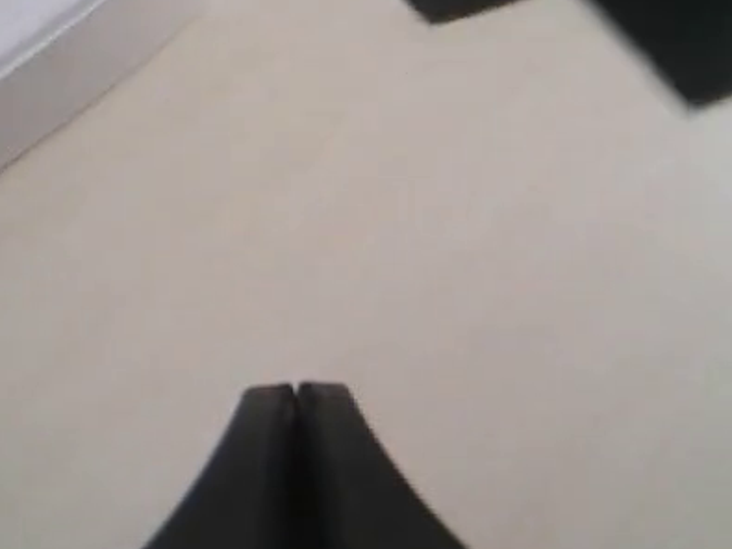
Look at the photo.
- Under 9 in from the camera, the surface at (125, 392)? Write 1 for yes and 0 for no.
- 0
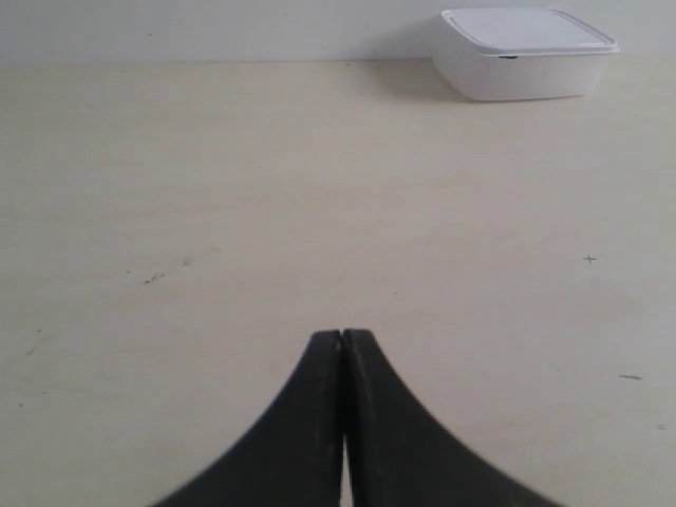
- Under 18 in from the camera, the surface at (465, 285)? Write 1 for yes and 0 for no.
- 1
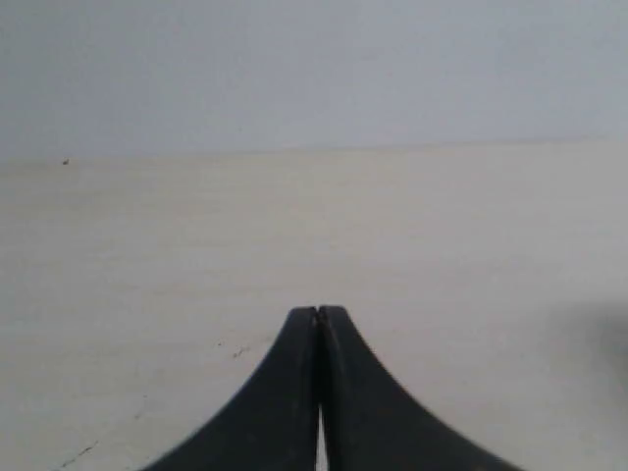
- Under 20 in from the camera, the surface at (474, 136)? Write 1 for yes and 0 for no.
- 0
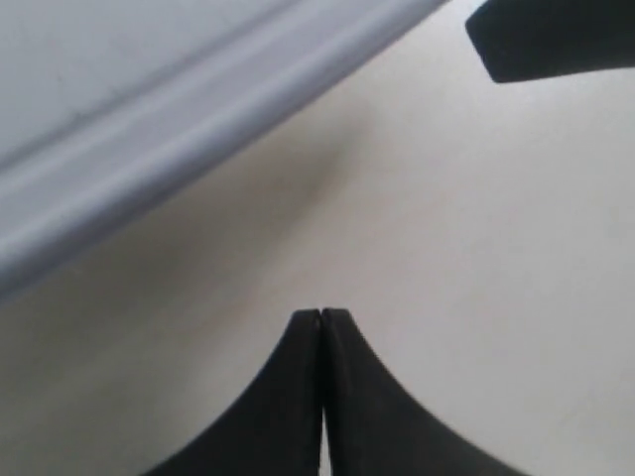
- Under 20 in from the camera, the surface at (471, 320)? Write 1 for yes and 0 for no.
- 1
